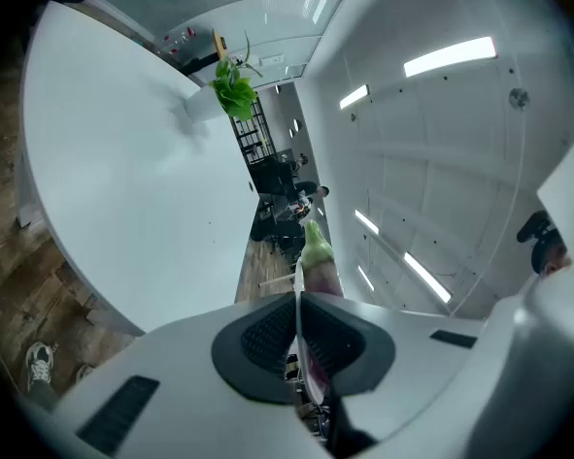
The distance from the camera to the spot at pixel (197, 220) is 0.29 m.
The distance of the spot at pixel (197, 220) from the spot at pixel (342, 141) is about 4.96 m.
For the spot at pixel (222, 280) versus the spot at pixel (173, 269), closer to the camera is the spot at pixel (173, 269).
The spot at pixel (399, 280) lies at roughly 3.67 m from the camera.
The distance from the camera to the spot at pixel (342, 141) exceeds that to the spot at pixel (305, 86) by 0.92 m.
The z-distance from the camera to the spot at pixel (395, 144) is 2.52 m.
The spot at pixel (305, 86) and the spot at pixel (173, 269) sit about 4.97 m from each other.
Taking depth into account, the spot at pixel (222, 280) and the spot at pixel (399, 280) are 5.10 m apart.
